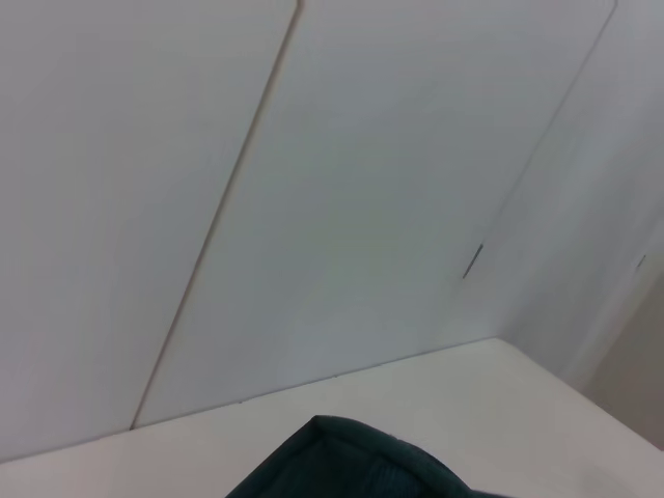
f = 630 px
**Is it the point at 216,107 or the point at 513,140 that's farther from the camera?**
The point at 513,140

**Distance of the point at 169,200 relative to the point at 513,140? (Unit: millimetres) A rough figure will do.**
358 millimeters

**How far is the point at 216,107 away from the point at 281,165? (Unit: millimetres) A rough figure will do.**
68 millimeters

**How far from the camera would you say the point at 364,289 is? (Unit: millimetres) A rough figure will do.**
540 millimeters

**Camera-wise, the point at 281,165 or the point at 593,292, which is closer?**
The point at 281,165

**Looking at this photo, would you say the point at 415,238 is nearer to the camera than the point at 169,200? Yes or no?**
No

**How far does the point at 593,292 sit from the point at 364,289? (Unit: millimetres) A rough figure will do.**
731 millimeters

